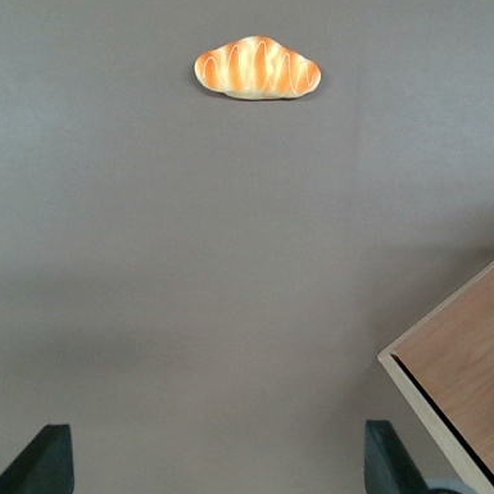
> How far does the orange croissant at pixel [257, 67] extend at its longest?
Around 13.3 centimetres
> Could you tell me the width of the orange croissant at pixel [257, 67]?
Around 6.4 centimetres
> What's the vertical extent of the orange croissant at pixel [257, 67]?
Around 3.3 centimetres
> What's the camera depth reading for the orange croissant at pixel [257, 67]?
Around 51.8 centimetres
